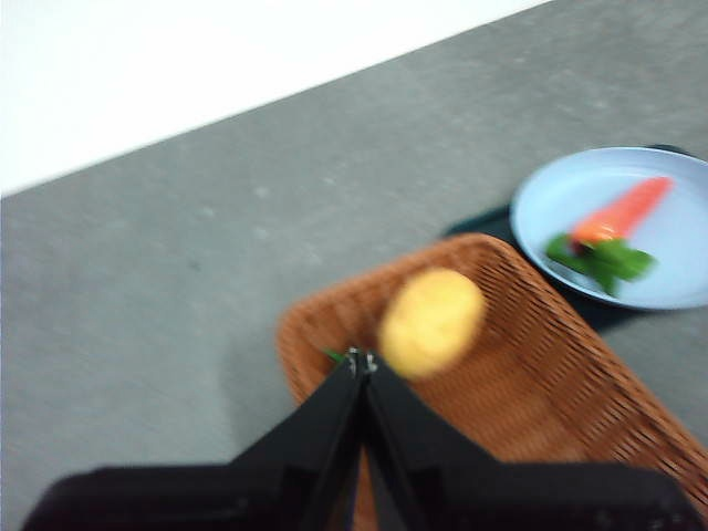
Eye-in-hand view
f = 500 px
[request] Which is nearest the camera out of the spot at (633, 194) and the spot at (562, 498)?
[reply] spot at (562, 498)
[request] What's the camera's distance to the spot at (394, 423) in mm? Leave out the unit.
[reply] 91
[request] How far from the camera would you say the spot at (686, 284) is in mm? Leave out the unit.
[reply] 417
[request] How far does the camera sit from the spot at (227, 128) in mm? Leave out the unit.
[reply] 709
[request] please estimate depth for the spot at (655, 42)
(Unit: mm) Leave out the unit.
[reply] 681
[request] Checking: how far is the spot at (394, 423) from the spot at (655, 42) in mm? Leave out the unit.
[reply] 781
